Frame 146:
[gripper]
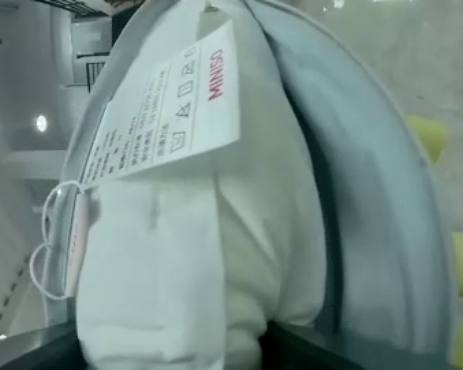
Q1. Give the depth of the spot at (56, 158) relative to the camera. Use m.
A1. 1.65 metres.

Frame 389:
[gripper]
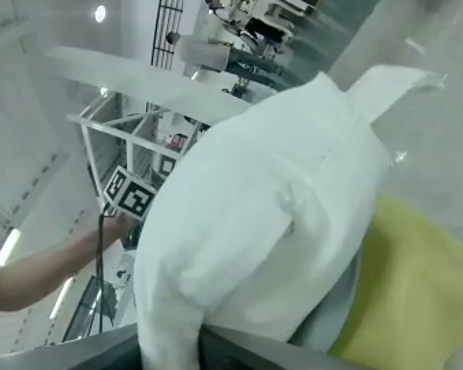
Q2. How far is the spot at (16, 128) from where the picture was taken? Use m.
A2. 1.52 metres.

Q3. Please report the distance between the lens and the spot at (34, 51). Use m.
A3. 1.30 metres.

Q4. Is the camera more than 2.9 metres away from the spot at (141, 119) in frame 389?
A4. No.

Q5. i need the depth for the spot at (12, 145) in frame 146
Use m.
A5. 1.44 metres.

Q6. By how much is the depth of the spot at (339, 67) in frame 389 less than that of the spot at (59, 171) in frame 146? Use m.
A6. 0.24 metres.

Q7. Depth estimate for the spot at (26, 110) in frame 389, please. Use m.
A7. 1.58 metres.

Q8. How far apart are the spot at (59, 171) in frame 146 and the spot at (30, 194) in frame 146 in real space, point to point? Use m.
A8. 0.69 metres.

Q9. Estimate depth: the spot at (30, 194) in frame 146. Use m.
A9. 1.74 metres.

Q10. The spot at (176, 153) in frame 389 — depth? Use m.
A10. 1.54 metres.

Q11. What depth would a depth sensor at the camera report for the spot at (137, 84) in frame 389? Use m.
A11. 1.63 metres.

